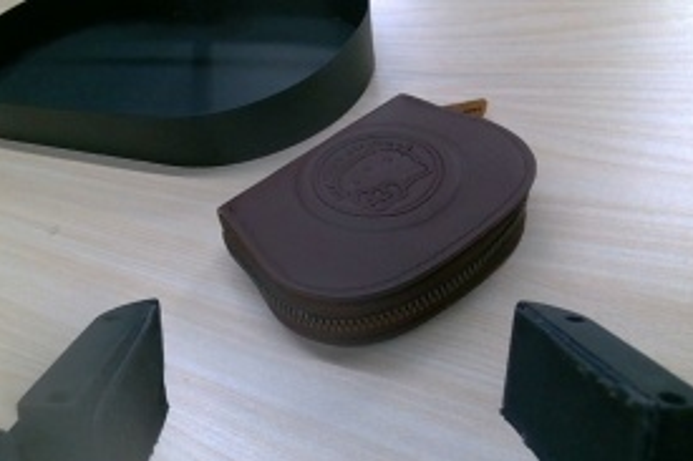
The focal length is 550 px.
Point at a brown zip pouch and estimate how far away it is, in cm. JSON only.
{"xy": [374, 230], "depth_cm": 18.3}
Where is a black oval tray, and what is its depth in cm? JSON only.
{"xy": [182, 81], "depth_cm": 33.1}
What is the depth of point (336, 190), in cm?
20.0
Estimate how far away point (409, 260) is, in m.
0.172
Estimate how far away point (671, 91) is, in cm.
23.2
